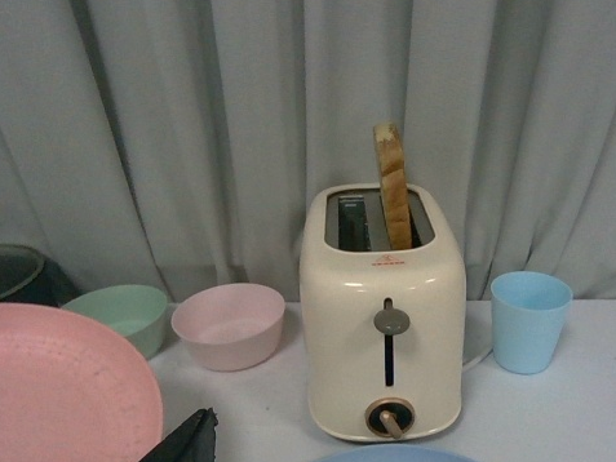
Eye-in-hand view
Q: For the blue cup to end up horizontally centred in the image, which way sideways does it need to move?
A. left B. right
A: A.
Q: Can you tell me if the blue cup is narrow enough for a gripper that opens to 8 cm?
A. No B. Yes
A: B.
